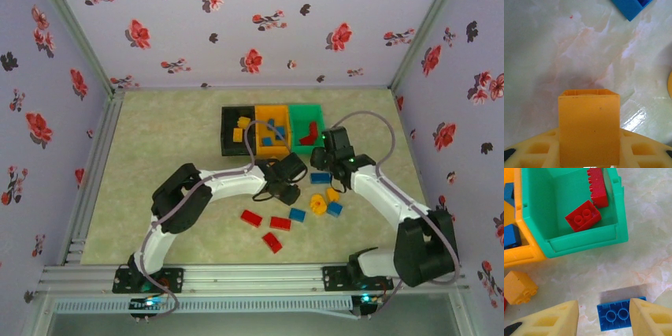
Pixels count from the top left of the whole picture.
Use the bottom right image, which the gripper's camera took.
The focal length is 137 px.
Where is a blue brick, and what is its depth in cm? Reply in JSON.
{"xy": [615, 318], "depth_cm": 17.3}
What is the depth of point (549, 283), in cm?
22.1
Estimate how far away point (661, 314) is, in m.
0.070
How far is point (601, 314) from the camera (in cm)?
17.7
